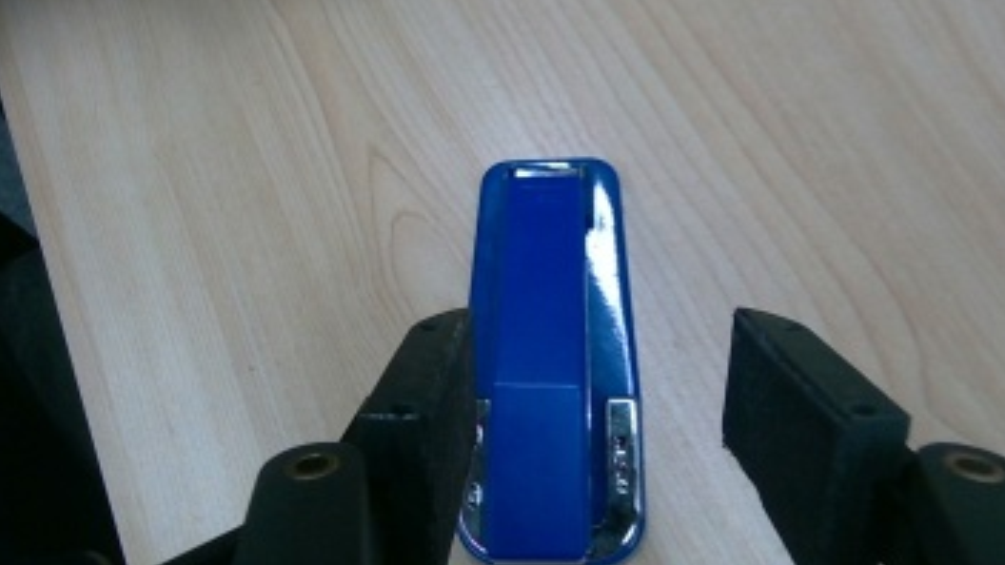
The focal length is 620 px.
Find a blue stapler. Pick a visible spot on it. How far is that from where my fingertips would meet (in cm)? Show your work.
Where the fingertips would meet: at (599, 352), depth ≈ 11.2 cm
Blue stapler: at (552, 500), depth ≈ 17.0 cm
Forward = object depth - fingertip depth = 17.0 - 11.2 = 5.8 cm
Right of the fingertips ≈ -0.8 cm
Down from the fingertips ≈ 4.4 cm
Distance = √(forward² + right² + down²) = √(5.8² + (-0.8)² + 4.4²) = 7.3 cm
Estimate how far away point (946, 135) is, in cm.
22.3
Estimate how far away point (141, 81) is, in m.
0.25
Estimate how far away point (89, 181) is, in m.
0.24
